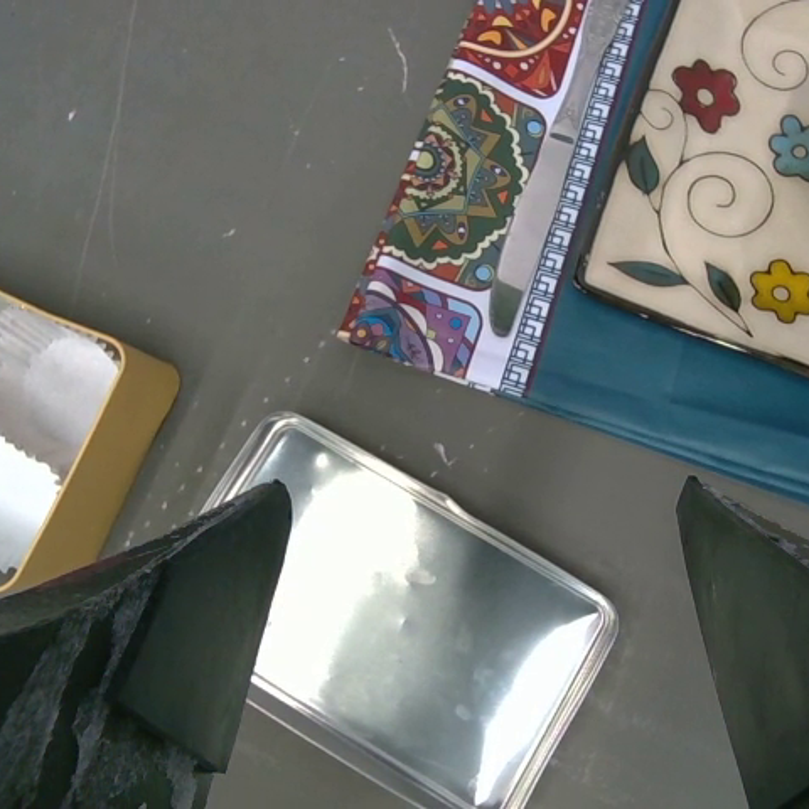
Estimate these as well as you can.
Is it true that the knife at (x=536, y=209) is anywhere but the right half of the image?

no

Ignoring the half of the frame that the knife at (x=536, y=209) is in, which half remains to look at, left or right?

left

